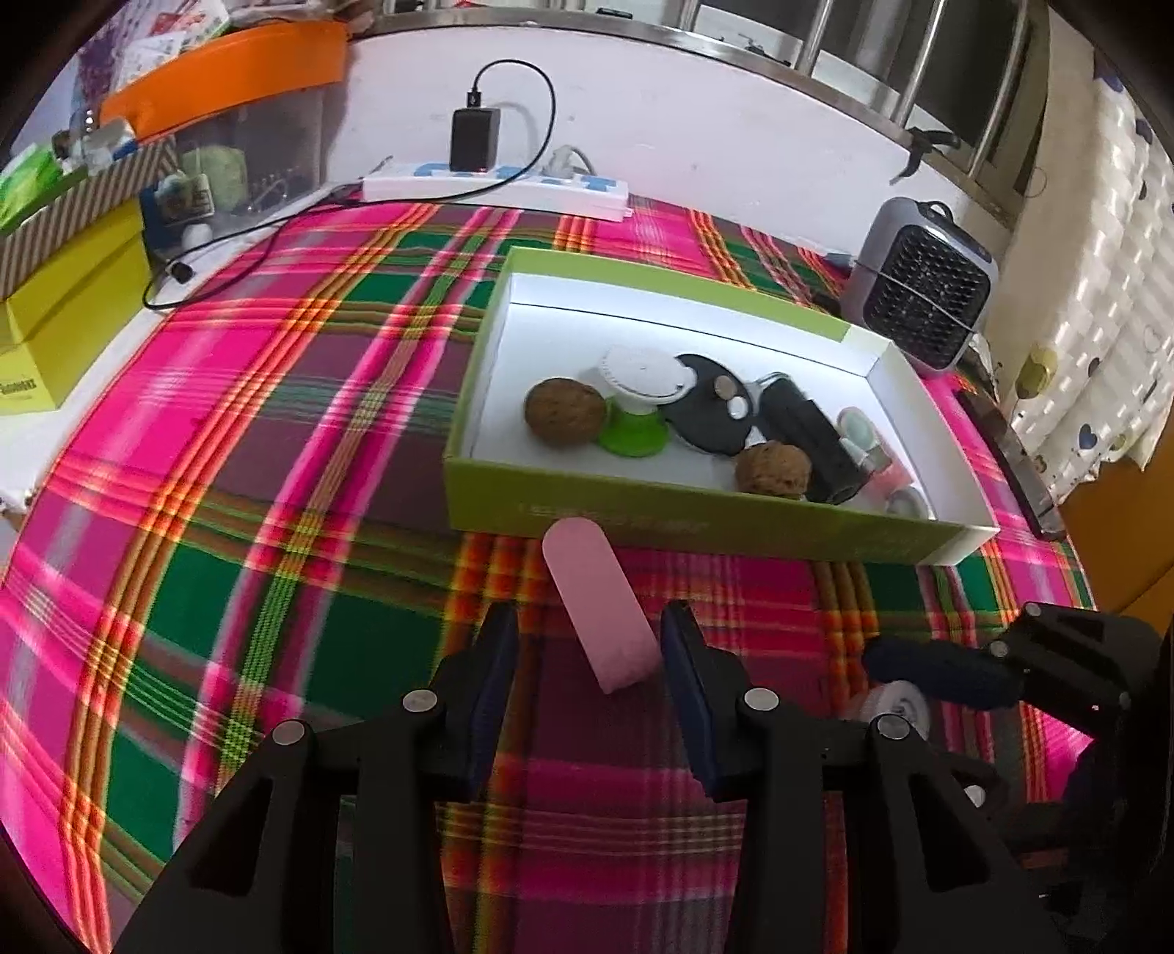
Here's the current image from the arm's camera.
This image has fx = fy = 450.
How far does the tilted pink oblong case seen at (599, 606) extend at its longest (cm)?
about 5.0 cm

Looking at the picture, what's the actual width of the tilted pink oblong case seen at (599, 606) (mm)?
about 19 mm

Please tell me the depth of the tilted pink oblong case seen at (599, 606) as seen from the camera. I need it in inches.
about 4.6 in

